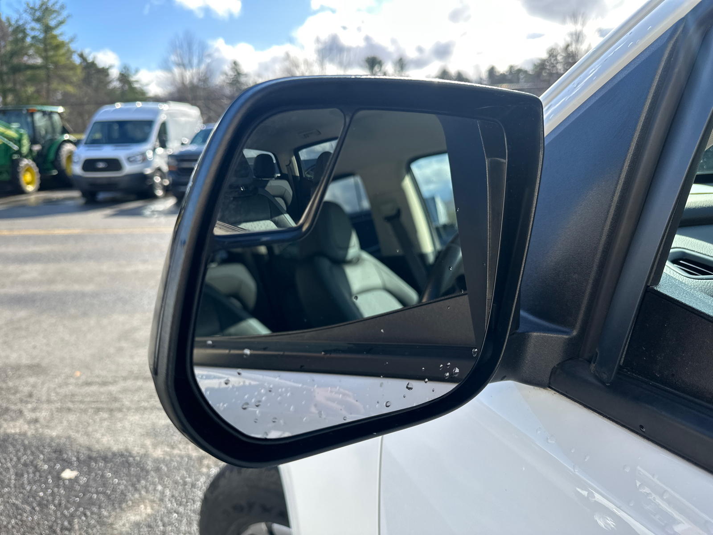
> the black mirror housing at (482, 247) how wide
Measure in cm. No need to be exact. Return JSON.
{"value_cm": 23}
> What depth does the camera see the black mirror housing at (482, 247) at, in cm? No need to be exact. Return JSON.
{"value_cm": 49}
